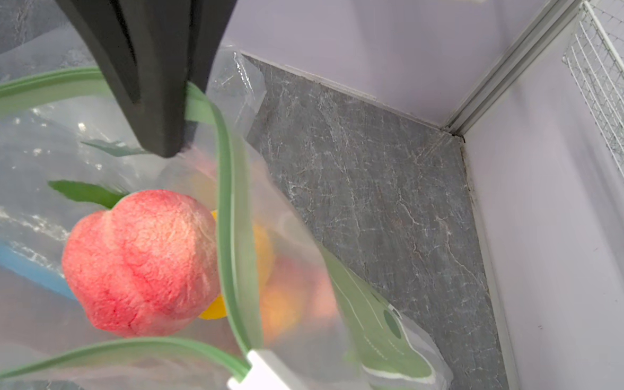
Question: what depth is the surface at (407,231) at
Answer: 51.3 centimetres.

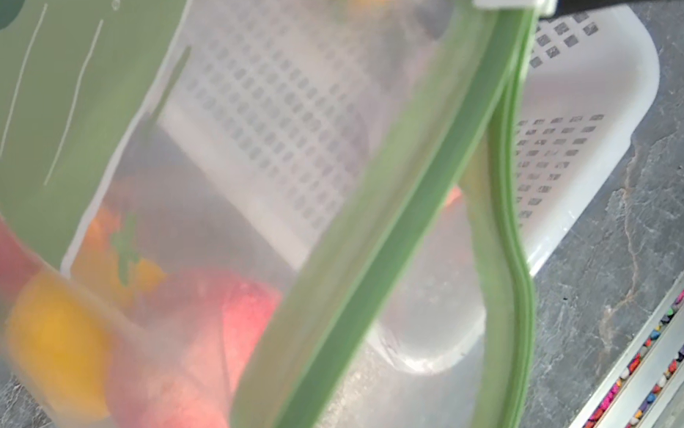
Question: what depth is the surface at (611,90) at
Answer: 36.7 centimetres.

